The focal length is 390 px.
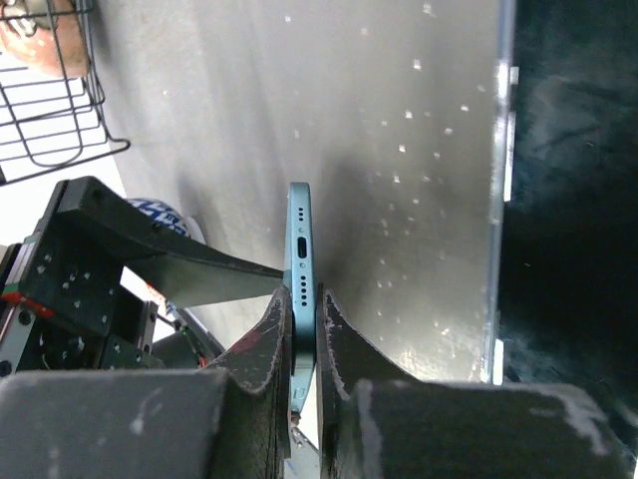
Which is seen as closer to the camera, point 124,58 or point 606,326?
point 606,326

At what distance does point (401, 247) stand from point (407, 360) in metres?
0.056

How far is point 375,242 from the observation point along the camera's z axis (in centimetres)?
16.5

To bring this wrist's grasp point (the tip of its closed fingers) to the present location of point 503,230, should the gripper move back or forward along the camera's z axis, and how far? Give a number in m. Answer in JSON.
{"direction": "back", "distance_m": 0.048}

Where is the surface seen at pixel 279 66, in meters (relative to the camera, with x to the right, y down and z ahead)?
(-0.018, -0.081, 0.178)

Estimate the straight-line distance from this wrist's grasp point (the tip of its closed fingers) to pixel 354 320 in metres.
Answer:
0.059

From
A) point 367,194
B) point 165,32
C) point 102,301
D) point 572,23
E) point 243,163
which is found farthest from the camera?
point 165,32

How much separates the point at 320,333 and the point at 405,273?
6.6 cm

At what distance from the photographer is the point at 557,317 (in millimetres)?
97

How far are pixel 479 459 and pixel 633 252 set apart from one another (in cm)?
7.3

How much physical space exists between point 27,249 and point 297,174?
0.121 meters

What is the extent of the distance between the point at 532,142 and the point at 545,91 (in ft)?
0.036

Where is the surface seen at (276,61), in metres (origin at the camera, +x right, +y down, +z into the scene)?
(-0.019, -0.083, 0.178)

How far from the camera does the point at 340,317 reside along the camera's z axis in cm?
11.1

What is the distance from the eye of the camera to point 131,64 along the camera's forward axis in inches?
14.86

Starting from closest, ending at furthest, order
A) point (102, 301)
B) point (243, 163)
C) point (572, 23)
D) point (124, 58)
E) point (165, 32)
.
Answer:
1. point (572, 23)
2. point (102, 301)
3. point (243, 163)
4. point (165, 32)
5. point (124, 58)

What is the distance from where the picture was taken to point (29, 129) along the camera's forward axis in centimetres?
62.4

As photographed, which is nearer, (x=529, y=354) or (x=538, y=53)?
(x=538, y=53)

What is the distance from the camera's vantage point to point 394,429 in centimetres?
3.1

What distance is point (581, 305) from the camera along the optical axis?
9.1cm

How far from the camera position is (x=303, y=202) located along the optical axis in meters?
0.139

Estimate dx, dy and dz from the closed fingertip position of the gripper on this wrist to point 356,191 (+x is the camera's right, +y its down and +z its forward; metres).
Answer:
(0.019, -0.042, 0.014)

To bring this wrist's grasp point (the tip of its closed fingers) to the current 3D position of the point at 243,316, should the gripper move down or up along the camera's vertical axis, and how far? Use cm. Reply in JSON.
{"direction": "down", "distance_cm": 4.7}

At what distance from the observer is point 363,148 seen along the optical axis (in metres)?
0.151

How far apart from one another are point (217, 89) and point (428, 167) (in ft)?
0.537

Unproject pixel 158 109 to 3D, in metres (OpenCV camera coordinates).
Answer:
(-0.147, -0.122, 0.356)

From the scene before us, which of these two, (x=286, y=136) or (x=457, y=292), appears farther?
(x=286, y=136)
